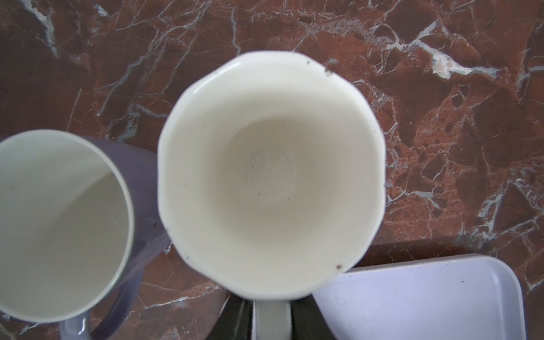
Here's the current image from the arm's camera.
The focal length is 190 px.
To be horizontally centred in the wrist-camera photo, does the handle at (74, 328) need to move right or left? Right
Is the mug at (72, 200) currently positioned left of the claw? Yes
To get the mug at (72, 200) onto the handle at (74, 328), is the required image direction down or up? Down
